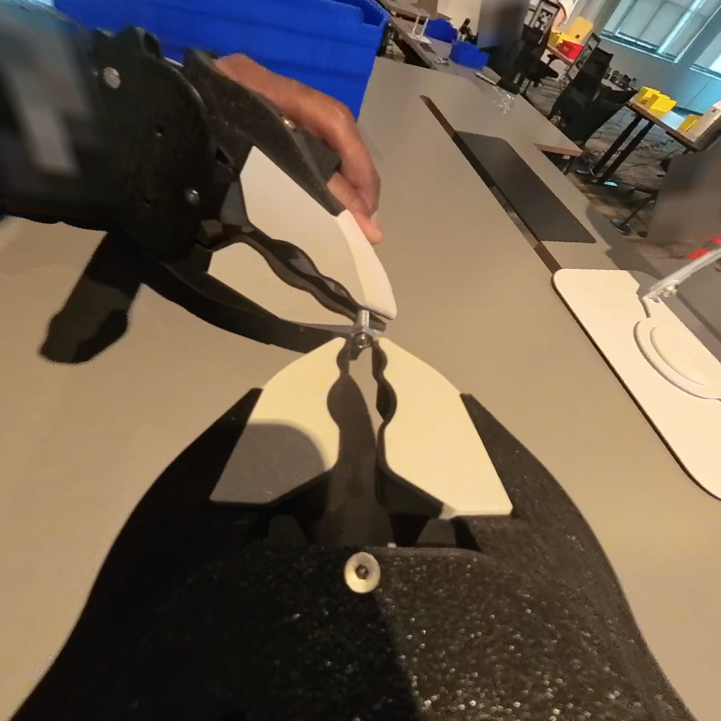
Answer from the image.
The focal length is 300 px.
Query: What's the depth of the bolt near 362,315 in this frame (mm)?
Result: The camera is 145 millimetres from the bolt near 362,315.
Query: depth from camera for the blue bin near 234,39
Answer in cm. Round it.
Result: About 29 centimetres from the camera.
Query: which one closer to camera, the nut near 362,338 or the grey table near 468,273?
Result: The closer one is the nut.
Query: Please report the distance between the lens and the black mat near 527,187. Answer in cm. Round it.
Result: I'd say 41 centimetres.
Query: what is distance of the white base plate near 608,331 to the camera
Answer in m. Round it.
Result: It's 0.28 metres away.
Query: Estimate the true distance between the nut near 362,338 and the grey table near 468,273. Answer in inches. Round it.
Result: approx 8 inches
